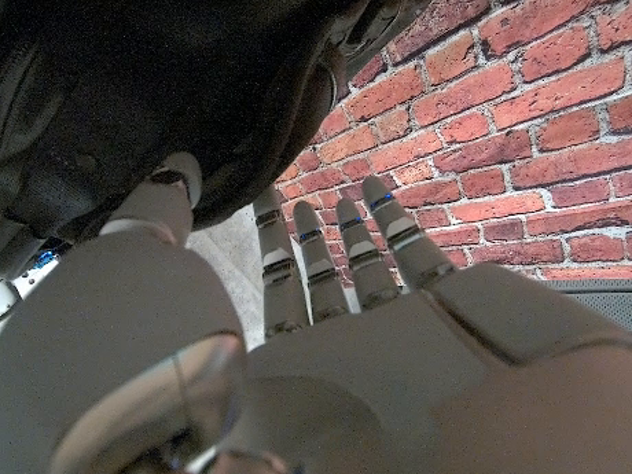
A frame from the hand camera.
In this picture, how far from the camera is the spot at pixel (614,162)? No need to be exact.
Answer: 61 cm.
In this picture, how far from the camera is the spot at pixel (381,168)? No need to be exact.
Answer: 84 cm.
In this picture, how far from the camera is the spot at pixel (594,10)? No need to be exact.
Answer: 50 cm.
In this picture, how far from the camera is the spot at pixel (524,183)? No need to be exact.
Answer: 71 cm.
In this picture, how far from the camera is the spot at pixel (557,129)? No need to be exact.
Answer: 62 cm.
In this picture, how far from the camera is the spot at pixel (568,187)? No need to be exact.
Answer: 67 cm.
